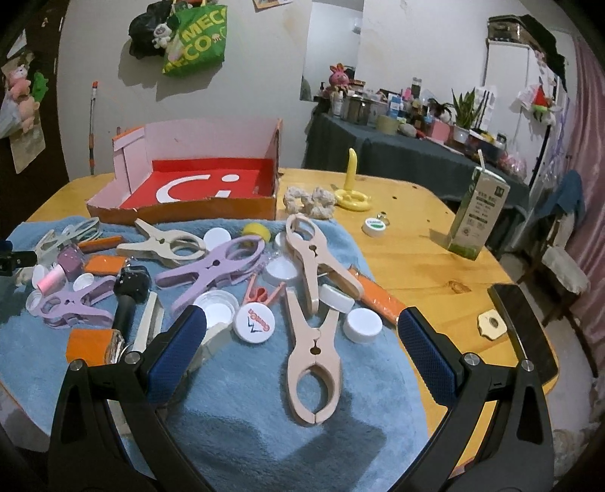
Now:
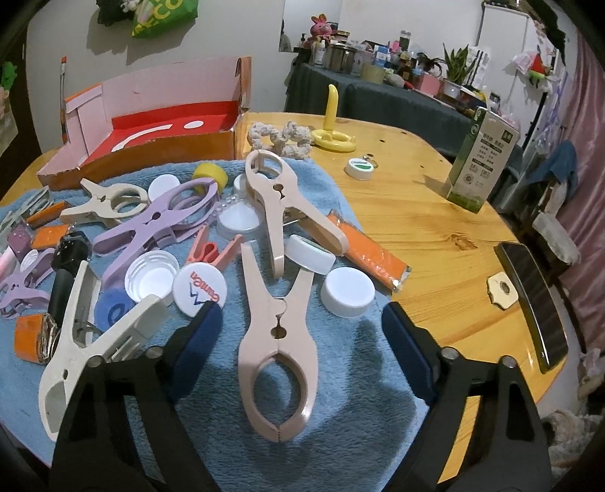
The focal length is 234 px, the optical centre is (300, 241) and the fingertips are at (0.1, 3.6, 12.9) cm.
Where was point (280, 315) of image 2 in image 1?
[316, 339]
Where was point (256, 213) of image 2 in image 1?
[295, 266]
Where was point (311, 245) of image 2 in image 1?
[337, 292]
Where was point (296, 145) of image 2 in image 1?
[322, 206]
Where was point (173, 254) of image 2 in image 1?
[232, 294]
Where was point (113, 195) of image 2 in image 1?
[171, 239]
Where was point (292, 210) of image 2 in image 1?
[323, 266]
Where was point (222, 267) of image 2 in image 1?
[270, 305]
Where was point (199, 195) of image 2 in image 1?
[248, 248]
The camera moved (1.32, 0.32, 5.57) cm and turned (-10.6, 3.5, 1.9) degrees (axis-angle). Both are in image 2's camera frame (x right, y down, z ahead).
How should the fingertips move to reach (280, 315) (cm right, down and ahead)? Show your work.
Match in image 1: (316, 339)
Lens distortion: small
Without the rotation = (316, 339) rotated by (10.6, -3.5, -1.9) degrees = (304, 291)
Shift in x = 304 - 280 = 24 px
Pixels from centre = 304 - 300 = 4 px
Depth = (focal length * move right - pixels from centre * move ahead) / shift = (234 * 1.32 - 4 * 5.57) / 24 = (308.88 - 22.28) / 24 = 286.6 / 24 = 11.9 cm
Right of the camera = (x - centre x) * depth / focal length = (280 - 300) * 11.9 / 234 = -1.0 cm
Down from the camera = (y - centre y) * depth / focal length = (315 - 241) * 11.9 / 234 = 3.8 cm
From the fingertips = (right, down, depth) - fingertips = (-1.0, 3.8, 11.9) - (0.1, 3.6, 12.9) = (-1.1, 0.2, -1.0) cm
Between the fingers? yes
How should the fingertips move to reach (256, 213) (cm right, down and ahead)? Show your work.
Match in image 1: (295, 266)
Lens distortion: small
Without the rotation = (295, 266) rotated by (10.6, -3.5, -1.9) degrees = (281, 223)
Shift in x = 281 - 256 = 25 px
Pixels from centre = 281 - 300 = -19 px
Depth = (focal length * move right - pixels from centre * move ahead) / shift = (234 * 1.32 - (-19) * 5.57) / 25 = (308.88 - (-105.83)) / 25 = 414.71 / 25 = 16.6 cm
Right of the camera = (x - centre x) * depth / focal length = (256 - 300) * 16.6 / 234 = -3.1 cm
Down from the camera = (y - centre y) * depth / focal length = (213 - 241) * 16.6 / 234 = -2.0 cm
From the fingertips = (right, down, depth) - fingertips = (-3.1, -2.0, 16.6) - (0.1, 3.6, 12.9) = (-3.2, -5.6, 3.7) cm
Between the fingers? no
